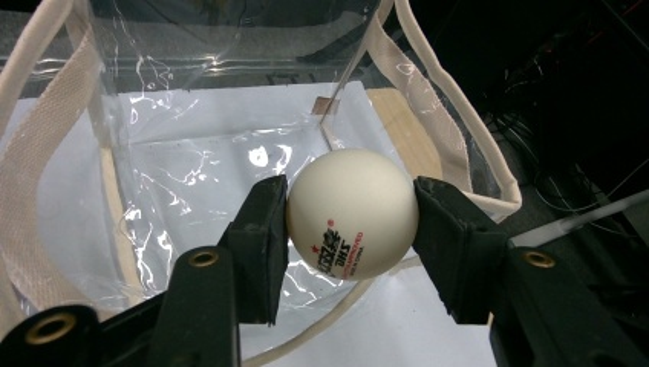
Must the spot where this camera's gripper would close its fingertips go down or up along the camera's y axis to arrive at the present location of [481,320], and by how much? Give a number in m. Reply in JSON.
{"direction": "down", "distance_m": 0.025}

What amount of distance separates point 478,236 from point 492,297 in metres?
0.02

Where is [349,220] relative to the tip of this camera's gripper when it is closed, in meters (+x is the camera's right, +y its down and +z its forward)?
(-0.003, 0.002, -0.040)

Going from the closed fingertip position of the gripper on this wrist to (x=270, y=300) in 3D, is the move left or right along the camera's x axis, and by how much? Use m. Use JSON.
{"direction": "left", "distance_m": 0.021}

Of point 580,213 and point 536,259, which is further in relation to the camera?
point 580,213

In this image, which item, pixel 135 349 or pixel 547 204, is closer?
pixel 135 349

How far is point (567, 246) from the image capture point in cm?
144.2

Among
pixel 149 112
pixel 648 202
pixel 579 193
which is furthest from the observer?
pixel 579 193

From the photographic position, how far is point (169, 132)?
0.35m

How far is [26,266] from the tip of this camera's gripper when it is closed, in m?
0.15

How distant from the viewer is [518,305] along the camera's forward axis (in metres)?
0.06

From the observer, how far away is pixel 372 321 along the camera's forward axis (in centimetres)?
33.0

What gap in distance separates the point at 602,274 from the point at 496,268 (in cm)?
183.7

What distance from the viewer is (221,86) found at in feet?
1.30

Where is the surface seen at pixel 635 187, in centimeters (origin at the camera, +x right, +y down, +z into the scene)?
(128.9, 1.8, 136.5)

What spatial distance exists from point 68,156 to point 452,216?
0.35 meters

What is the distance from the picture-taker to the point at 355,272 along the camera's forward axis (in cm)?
7.9

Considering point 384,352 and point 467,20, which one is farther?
point 467,20

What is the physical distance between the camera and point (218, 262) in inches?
2.59

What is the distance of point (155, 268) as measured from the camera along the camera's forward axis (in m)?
0.28

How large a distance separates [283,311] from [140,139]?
22.2cm

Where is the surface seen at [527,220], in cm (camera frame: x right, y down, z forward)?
(88.3, 16.5, 143.7)

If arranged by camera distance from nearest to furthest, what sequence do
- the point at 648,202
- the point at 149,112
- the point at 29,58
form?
1. the point at 29,58
2. the point at 149,112
3. the point at 648,202

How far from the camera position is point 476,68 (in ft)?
4.71

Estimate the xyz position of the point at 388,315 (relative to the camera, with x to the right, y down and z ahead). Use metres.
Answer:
(0.065, 0.136, 0.339)

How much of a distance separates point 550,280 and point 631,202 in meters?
1.61
